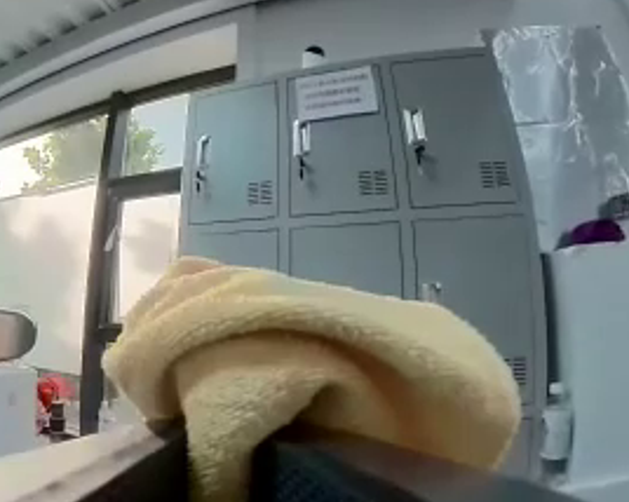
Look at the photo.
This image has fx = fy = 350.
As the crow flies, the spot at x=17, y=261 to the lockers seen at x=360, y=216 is 226.8 cm.
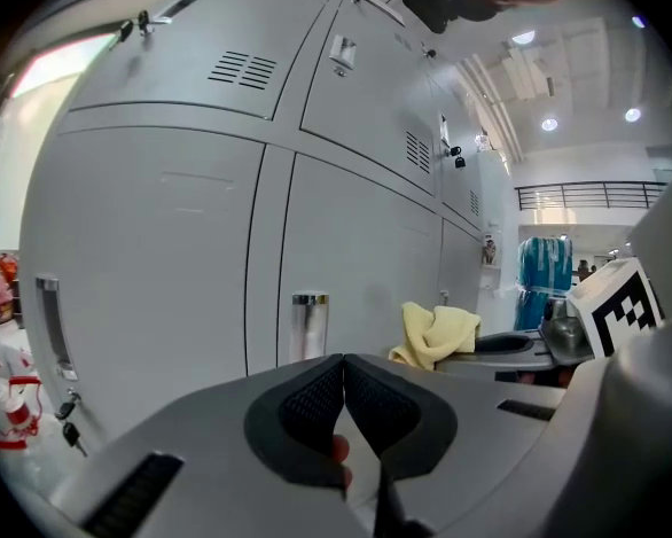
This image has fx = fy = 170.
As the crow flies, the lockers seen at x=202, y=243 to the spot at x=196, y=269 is 2.1 cm.
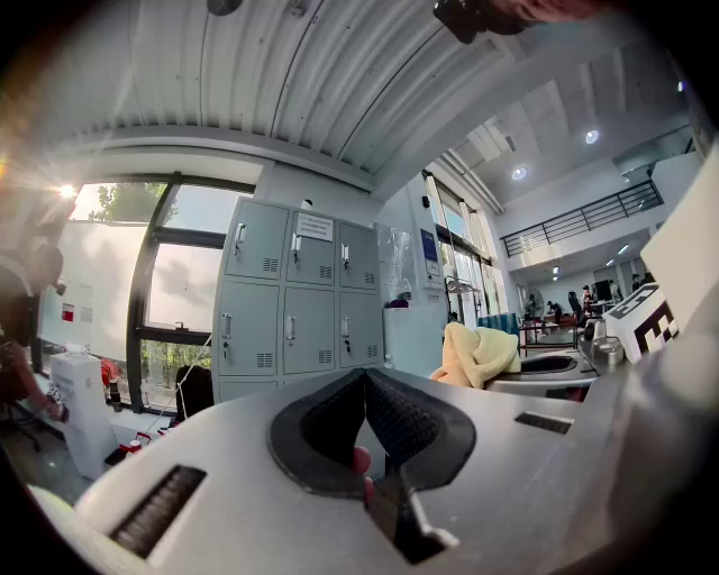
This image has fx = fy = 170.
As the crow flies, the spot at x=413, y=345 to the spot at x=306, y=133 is 195.9 cm.
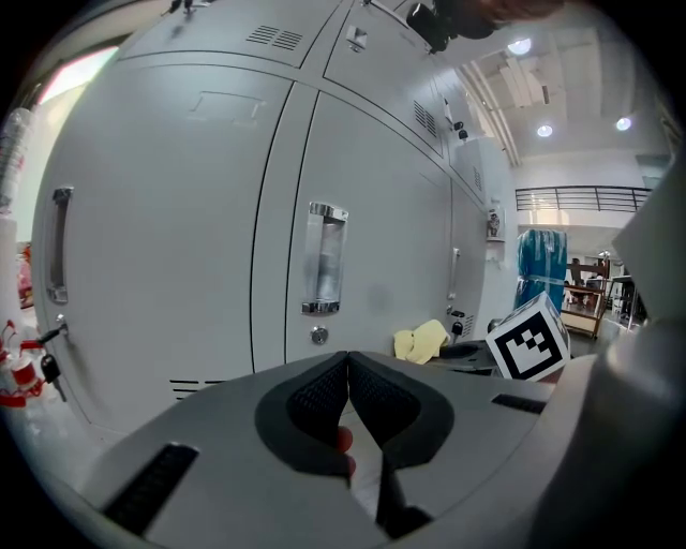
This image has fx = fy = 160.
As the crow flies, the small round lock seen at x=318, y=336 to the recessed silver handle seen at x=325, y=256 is 7.9 cm.
